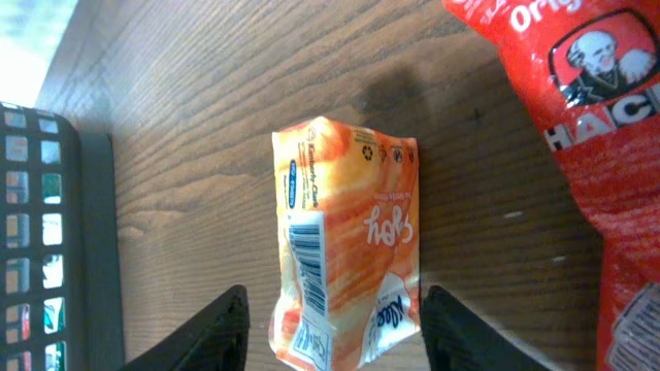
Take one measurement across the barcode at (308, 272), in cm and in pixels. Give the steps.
Physical size ≈ 2.7 cm
Endpoints: (304, 213), (311, 308)
Apparent size = √((311 - 304)² + (308 - 213)²) = 95 px
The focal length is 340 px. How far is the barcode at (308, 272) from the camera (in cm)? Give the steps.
Distance = focal length × physical size / apparent size = 340 × 2.7 / 95 = 9.7 cm
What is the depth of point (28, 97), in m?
0.616
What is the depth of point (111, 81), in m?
0.357
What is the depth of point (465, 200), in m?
0.118
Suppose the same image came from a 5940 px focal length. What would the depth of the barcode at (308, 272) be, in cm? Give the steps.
Distance = focal length × physical size / apparent size = 5940 × 2.7 / 95 = 168.8 cm
